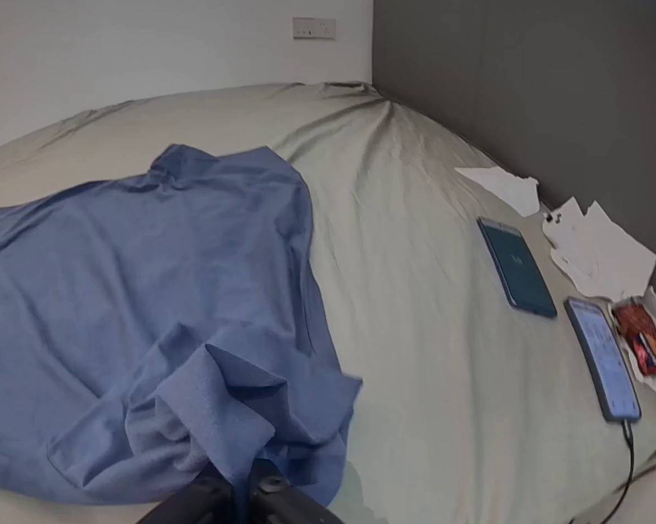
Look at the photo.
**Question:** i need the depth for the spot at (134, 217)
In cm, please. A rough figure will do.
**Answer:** Depth: 36 cm.

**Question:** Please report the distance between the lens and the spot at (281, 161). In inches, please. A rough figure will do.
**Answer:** Approximately 20 in.

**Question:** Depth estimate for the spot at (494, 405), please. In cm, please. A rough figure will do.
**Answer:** The camera is 23 cm from the spot at (494, 405).

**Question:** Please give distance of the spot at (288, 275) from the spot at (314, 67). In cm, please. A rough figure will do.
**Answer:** About 127 cm apart.

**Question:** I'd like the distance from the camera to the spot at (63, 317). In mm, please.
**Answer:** It's about 227 mm away.

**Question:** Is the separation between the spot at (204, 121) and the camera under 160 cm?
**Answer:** yes

